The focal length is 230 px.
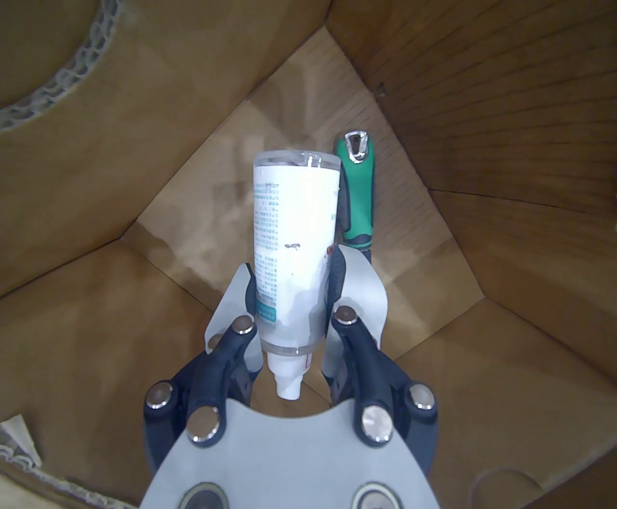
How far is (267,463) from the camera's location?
56mm

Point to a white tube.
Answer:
[291, 226]

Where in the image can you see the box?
[506,120]

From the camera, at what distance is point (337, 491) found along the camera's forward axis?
0.053m

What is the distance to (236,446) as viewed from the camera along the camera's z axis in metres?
0.057

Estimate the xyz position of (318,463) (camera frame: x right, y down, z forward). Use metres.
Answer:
(0.004, 0.052, 0.056)

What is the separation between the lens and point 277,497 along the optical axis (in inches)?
2.07

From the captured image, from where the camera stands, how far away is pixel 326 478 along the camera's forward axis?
5.4 cm

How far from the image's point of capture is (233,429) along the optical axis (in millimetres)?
60

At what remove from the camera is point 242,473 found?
0.179ft

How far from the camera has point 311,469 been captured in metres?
0.055

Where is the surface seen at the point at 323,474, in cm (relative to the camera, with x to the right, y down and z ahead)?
(0.5, 5.4, 5.5)
